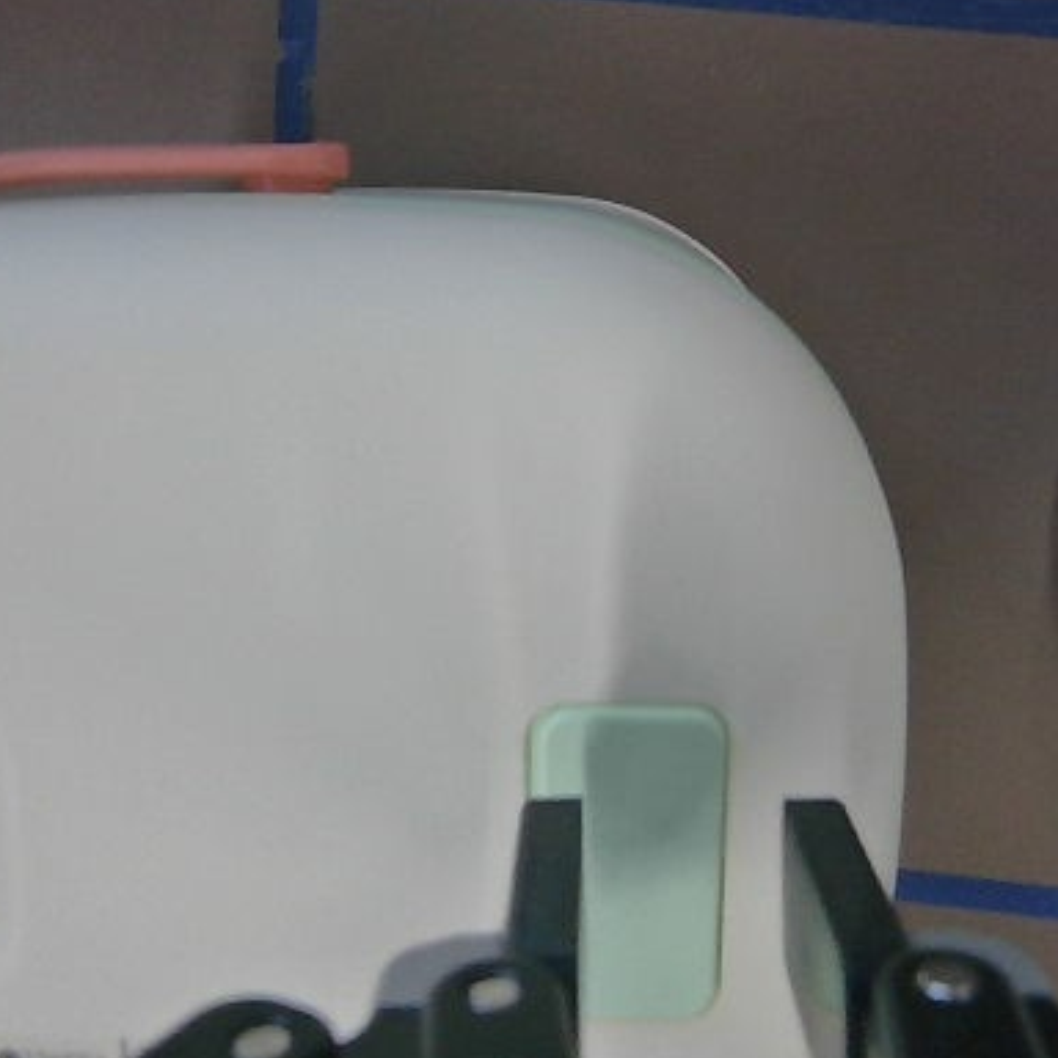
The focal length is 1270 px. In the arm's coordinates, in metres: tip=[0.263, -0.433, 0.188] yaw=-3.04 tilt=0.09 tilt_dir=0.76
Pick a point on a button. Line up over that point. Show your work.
Button: pixel (629, 861)
Going straight down, the gripper lands at: (684, 869)
Error right in the image ≈ -0.007 m
Error up in the image ≈ 0.001 m
Image right, in the arm's axes = (cos(yaw), sin(yaw)) = (cos(-3.04), sin(-3.04)) = (-0.995, -0.101)
Image up, in the arm's axes = (-sin(yaw), cos(yaw)) = (0.101, -0.995)
Move = error right · image right + error up · image up = -0.007 · (-0.995, -0.101) + 0.001 · (0.101, -0.995) = (0.007, 0.000) m
Target = tip + move = (0.263, -0.433) + (0.007, 0.000) = (0.270, -0.433) m
Distance to move = √(0.007² + 0.000²) = 0.007 m
Already lined up (within 0.02 m)? 0.007 < 0.02, so yes
